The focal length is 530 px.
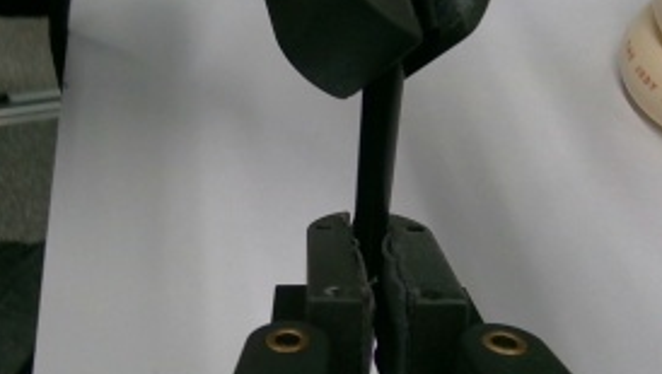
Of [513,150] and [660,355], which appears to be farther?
[513,150]

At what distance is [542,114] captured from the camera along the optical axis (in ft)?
0.842

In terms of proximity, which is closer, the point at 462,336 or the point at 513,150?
the point at 462,336

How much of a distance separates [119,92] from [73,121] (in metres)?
0.027

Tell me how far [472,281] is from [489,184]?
4.9 centimetres

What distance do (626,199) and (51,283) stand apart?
9.50 inches

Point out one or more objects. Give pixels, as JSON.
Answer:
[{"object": "thin black strip", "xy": [380, 145]}]

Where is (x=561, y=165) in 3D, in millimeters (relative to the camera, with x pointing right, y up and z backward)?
(103, 9, -239)

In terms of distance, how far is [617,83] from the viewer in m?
0.269

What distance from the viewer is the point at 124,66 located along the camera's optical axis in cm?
27.8

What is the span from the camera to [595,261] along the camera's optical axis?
0.210 m

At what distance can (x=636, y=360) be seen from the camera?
0.613 ft

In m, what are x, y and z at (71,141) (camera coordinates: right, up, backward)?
(-0.124, 0.022, -0.247)

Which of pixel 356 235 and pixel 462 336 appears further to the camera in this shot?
pixel 356 235

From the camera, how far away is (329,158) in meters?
0.242

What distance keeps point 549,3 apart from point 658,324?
0.191 metres

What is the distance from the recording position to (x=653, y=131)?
0.250 meters

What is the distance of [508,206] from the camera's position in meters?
0.226
